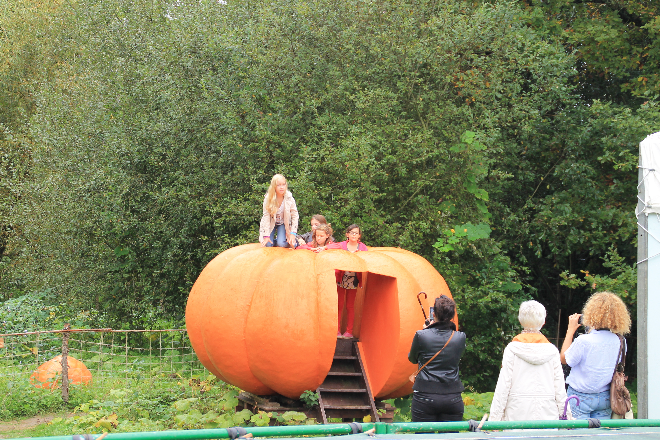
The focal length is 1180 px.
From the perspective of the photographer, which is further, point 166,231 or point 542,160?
point 542,160

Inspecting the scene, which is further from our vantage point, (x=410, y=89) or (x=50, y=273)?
(x=50, y=273)

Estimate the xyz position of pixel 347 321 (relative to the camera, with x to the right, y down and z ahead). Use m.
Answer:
(0.22, 1.23, 14.36)

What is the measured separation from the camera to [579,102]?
22.4 m

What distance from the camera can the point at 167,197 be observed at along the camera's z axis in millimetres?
18880

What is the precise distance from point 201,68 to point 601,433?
15308 mm

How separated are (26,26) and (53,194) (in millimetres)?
13466

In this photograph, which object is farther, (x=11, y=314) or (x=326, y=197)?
(x=11, y=314)

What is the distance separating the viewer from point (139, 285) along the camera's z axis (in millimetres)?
20708

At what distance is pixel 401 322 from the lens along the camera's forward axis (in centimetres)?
1165

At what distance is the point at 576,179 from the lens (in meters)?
21.4

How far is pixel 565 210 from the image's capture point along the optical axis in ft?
65.8

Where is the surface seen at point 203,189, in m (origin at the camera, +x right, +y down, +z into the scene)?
(-2.04, -0.49, 19.05)

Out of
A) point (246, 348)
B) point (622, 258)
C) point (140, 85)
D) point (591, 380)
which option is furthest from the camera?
point (140, 85)

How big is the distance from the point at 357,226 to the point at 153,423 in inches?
127

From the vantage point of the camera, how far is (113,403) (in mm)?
13604

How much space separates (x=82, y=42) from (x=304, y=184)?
10968mm

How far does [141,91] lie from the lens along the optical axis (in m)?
20.8

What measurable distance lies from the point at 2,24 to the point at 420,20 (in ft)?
60.8

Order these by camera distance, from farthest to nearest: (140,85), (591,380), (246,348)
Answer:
(140,85) → (246,348) → (591,380)

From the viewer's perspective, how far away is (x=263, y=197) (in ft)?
56.9

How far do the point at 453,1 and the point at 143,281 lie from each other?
716 centimetres

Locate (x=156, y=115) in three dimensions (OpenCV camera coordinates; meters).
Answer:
(-2.92, -1.77, 19.92)
